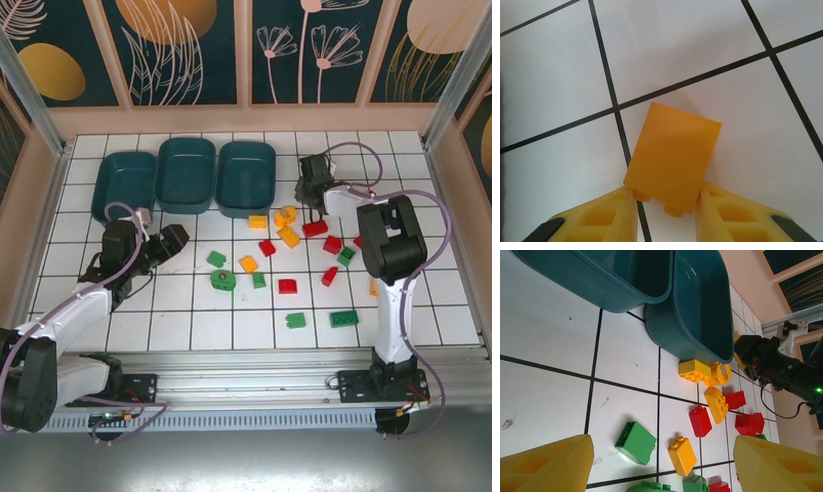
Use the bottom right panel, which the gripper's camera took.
Does the green lego @ 635,442 lie left or right of the jaws?
=> Left, that's it.
Please report the distance between the fingertips and the yellow-orange lego @ 682,455. Report lengths in millimetres.
=> About 186mm.
Along the gripper's pointing direction, how far is the fingertip plane from the green lego @ 635,442? Report lengths in millimetres.
=> That'd be 86mm.
